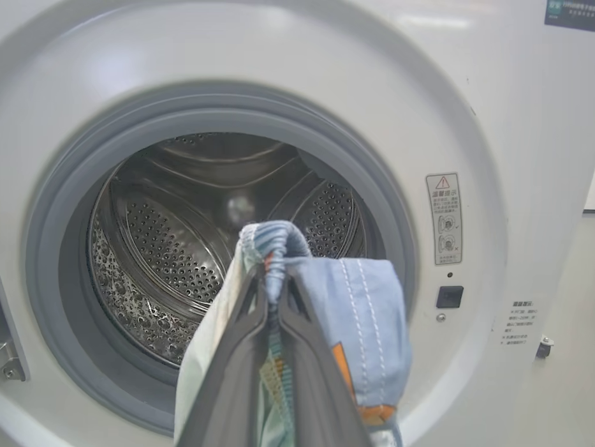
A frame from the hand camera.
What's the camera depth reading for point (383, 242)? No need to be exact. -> 23 centimetres
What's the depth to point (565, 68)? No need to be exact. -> 22 centimetres
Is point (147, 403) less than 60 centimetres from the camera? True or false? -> true
